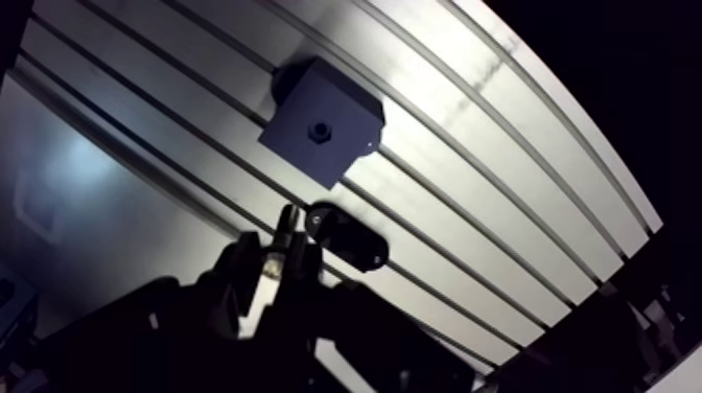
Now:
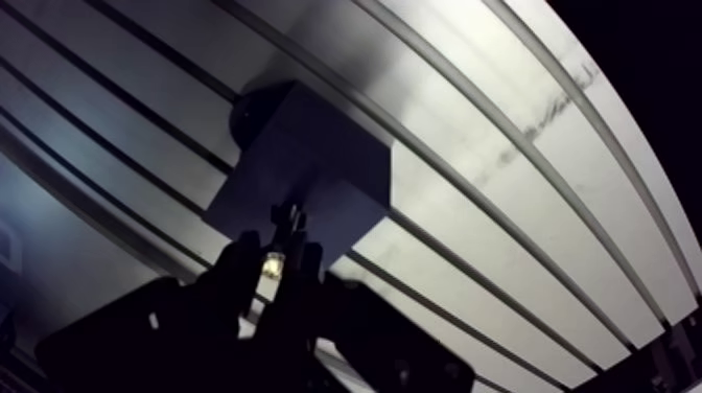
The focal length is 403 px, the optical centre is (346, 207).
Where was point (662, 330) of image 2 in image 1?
[621, 263]
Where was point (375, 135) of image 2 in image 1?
[371, 93]
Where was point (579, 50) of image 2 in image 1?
[505, 28]
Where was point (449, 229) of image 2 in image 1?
[428, 163]
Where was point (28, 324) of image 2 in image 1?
[55, 304]
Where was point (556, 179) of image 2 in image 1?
[502, 121]
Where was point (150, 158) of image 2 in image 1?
[204, 120]
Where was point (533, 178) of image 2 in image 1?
[484, 120]
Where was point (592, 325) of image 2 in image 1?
[556, 253]
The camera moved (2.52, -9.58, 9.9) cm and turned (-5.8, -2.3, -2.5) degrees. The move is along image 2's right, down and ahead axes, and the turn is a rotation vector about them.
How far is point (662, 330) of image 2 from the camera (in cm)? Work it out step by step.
Match in image 1: (621, 263)
Lens distortion: too large to triangulate
Depth by eye: about 33.6 cm
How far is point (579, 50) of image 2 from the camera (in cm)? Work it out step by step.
Match in image 1: (505, 28)
Lens distortion: too large to triangulate
Depth by eye: about 20.1 cm
